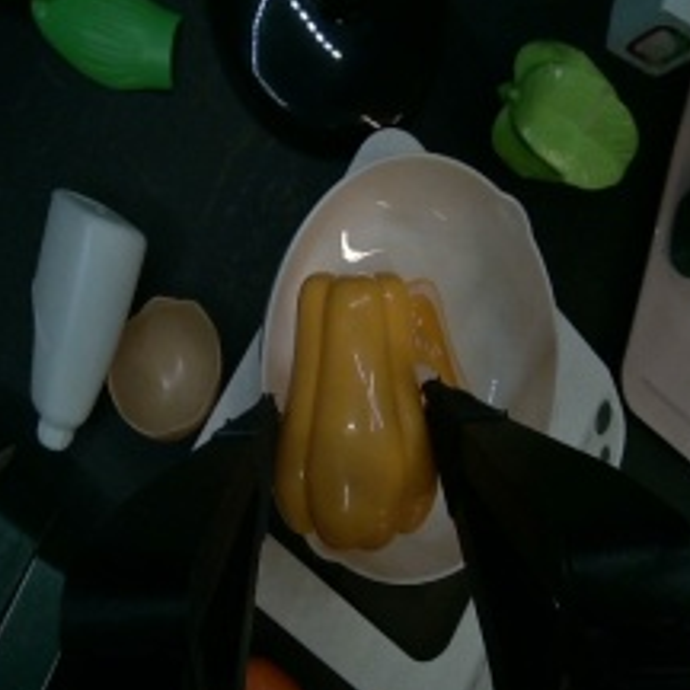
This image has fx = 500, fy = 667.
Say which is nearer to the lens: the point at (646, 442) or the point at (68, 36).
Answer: the point at (68, 36)
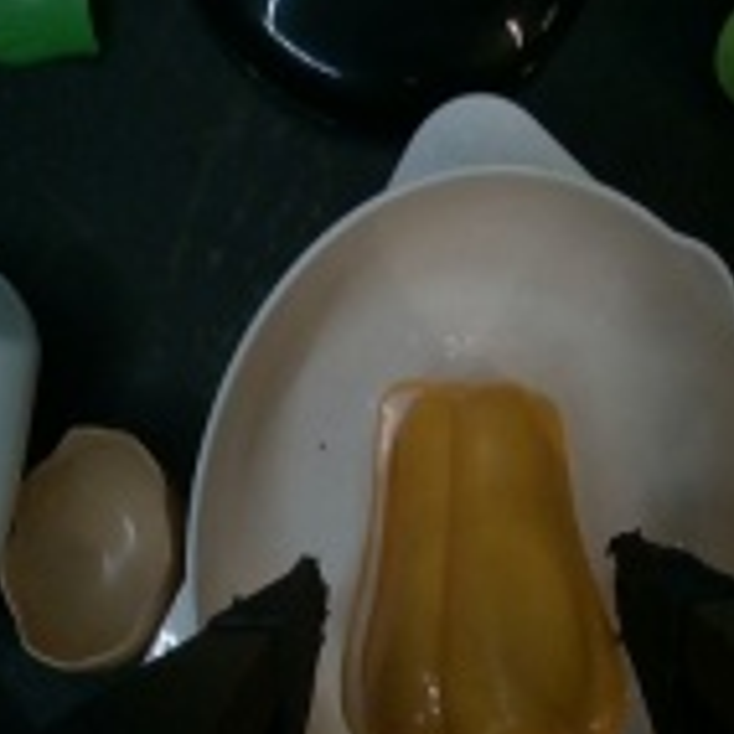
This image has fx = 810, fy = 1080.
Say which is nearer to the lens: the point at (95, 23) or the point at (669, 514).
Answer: the point at (669, 514)
